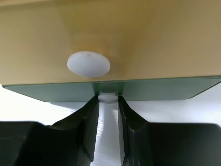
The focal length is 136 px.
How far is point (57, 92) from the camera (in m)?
0.136
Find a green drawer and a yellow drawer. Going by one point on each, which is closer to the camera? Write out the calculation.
Green drawer: pixel (155, 90), depth ≈ 12.5 cm
Yellow drawer: pixel (155, 38), depth ≈ 6.4 cm
Depths: 6.4 < 12.5
Closer: yellow drawer
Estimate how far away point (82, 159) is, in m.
0.077
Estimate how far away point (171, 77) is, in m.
0.098
